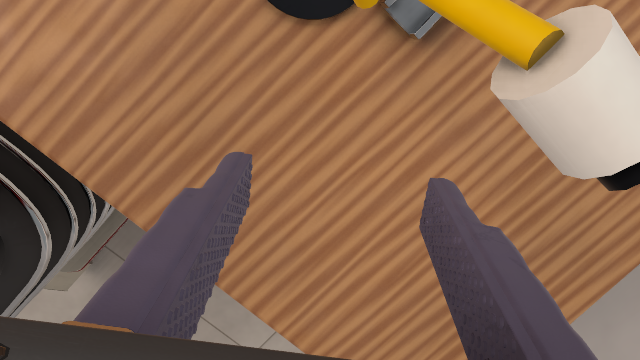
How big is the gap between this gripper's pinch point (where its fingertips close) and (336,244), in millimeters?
327

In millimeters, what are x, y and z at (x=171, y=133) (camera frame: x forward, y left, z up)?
(480, 147, 46)

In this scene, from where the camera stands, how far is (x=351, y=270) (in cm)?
53.9

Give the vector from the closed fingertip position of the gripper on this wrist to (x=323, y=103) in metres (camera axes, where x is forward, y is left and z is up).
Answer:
(0.276, 0.004, 0.081)

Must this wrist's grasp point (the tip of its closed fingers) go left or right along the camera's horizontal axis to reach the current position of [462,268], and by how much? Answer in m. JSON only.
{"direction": "right", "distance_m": 0.036}

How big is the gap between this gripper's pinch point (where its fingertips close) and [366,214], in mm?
318

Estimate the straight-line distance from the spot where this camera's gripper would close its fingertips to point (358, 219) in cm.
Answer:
31.8

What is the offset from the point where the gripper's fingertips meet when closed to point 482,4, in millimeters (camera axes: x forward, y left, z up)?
(19, -69, 87)

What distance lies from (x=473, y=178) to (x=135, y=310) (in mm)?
469

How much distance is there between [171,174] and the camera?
1.614 feet

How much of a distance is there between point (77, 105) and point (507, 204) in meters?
0.455

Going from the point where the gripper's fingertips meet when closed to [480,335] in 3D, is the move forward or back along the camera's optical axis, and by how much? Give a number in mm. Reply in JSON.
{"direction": "back", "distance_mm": 81}

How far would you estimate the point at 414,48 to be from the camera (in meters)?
0.476

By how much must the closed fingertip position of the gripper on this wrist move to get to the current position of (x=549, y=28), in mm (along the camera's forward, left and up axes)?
(1, -91, 70)

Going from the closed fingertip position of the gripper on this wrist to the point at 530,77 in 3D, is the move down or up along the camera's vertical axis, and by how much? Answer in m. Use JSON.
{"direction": "up", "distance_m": 0.050}

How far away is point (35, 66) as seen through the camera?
453 mm

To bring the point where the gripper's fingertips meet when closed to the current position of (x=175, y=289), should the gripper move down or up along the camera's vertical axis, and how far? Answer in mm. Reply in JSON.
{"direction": "down", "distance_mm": 19}

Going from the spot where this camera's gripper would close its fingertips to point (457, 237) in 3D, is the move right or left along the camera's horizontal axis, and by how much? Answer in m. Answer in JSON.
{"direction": "right", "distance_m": 0.036}

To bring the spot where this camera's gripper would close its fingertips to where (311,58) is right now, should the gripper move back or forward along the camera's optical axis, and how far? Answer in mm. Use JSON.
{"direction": "forward", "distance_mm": 263}

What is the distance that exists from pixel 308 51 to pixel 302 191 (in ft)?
0.467
